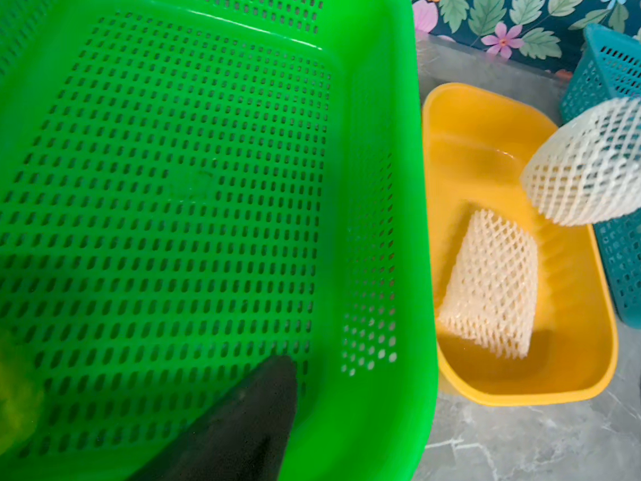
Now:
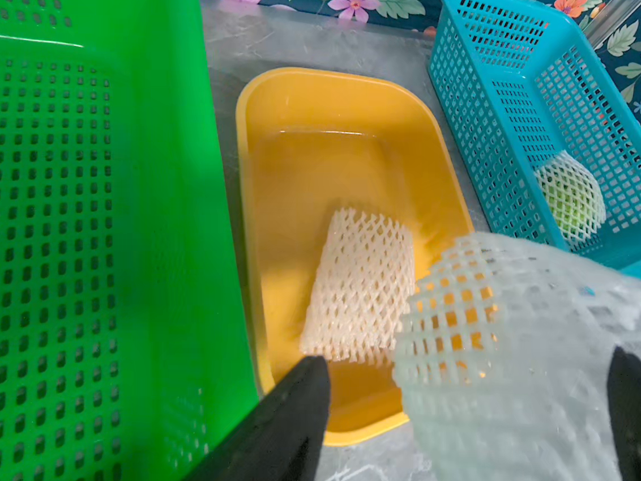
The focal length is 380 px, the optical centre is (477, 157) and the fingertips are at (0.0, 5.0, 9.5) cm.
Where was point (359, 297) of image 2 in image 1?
[492, 286]
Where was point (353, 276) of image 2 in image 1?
[488, 267]
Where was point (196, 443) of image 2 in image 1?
[382, 353]
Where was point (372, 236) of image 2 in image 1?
[506, 238]
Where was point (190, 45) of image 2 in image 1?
[408, 56]
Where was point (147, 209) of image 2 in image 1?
[349, 174]
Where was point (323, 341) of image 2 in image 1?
[459, 315]
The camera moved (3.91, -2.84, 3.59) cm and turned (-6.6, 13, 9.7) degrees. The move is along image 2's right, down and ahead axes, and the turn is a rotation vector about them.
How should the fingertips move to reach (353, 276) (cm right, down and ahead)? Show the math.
Same point in image 1: (488, 267)
Lens distortion: small
Corrected for the turn = (488, 267) rotated by (6.6, -13, -9.7) degrees = (417, 226)
Shift in x = 417 - 353 = 64 px
Pixels from centre = 417 - 477 = -60 px
Depth = (focal length × move right - pixels from centre × move ahead) / shift = (380 × 3.91 - (-60) × 3.59) / 64 = (1485.8 - (-215.4)) / 64 = 1701.2 / 64 = 26.6 cm
Right of the camera ≈ -8.6 cm
Down from the camera ≈ 7.7 cm
From the fingertips = (right, down, depth) - fingertips = (-8.6, 7.7, 26.6) - (0.0, 5.0, 9.5) = (-8.6, 2.7, 17.1) cm
Would closing now pinch that exact spot? no
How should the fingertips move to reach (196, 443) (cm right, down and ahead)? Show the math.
Same point in image 1: (382, 353)
Lens distortion: small
Corrected for the turn = (382, 353) rotated by (6.6, -13, -9.7) degrees = (325, 333)
Shift in x = 325 - 196 = 129 px
Pixels from centre = 325 - 477 = -152 px
Depth = (focal length × move right - pixels from centre × move ahead) / shift = (380 × 3.91 - (-152) × 3.59) / 129 = (1485.8 - (-545.68)) / 129 = 2031.48 / 129 = 15.7 cm
Right of the camera ≈ -11.6 cm
Down from the camera ≈ 11.1 cm
From the fingertips = (right, down, depth) - fingertips = (-11.6, 11.1, 15.7) - (0.0, 5.0, 9.5) = (-11.6, 6.1, 6.2) cm
Would closing now pinch that exact spot? no
